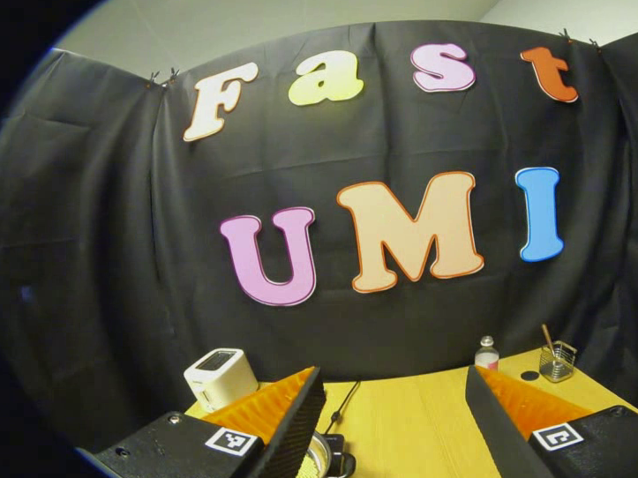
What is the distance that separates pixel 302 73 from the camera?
2.458 ft

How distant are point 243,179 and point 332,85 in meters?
0.40

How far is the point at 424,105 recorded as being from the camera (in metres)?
0.64

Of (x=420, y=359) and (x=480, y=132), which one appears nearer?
(x=480, y=132)

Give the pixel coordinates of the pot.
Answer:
(318, 464)

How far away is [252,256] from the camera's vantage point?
0.80 metres

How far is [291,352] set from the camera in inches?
30.74

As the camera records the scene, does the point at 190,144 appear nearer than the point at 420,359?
No

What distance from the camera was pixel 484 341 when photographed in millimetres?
500

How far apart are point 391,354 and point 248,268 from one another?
489 millimetres

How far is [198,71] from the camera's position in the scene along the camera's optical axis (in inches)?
34.57

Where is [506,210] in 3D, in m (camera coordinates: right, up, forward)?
(0.475, 0.089, 0.604)

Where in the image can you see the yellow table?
[427, 462]

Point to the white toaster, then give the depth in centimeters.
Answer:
(221, 376), 62.8 centimeters

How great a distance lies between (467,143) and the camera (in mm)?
618

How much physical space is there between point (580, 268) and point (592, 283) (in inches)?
4.05

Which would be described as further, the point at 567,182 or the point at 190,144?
the point at 190,144

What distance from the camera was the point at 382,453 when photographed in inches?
15.84

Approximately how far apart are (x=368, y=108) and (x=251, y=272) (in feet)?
2.00

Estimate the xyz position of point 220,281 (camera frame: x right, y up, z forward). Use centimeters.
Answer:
(-31.1, -14.3, 83.0)
